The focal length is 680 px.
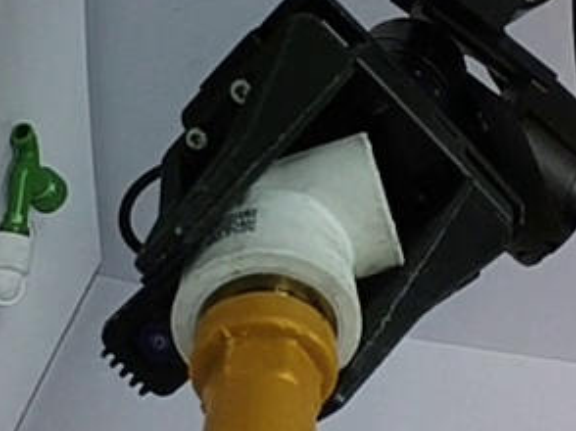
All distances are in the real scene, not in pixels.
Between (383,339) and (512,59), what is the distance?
169mm

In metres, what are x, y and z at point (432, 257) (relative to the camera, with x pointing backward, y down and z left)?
(-0.160, 0.010, -0.035)

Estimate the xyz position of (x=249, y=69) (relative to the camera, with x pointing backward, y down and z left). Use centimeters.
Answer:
(-17.6, -3.9, 1.0)

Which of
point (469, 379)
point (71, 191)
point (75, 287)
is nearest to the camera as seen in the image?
point (71, 191)

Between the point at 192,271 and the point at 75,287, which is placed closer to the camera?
the point at 192,271

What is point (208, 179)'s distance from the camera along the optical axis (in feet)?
0.461

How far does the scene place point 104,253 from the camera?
86.4 cm

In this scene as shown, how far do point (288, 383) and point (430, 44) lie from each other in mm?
183

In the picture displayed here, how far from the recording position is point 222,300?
11.8cm

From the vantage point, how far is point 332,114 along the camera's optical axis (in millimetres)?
182

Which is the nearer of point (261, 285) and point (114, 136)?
point (261, 285)

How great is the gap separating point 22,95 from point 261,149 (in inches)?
18.28

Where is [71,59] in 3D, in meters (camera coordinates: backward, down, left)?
(-0.630, -0.152, 0.214)

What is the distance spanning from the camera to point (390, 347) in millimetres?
145

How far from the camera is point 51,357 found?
30.28 inches

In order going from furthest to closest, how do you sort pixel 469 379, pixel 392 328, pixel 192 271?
pixel 469 379
pixel 392 328
pixel 192 271

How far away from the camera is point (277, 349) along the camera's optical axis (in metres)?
0.108

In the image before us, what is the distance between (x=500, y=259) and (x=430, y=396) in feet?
0.641

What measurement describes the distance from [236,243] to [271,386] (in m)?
0.034

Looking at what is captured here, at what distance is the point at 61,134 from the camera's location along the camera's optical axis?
0.650 meters

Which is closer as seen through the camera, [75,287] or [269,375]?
[269,375]

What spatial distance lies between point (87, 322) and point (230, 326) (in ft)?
2.542

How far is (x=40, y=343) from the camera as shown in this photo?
0.692m
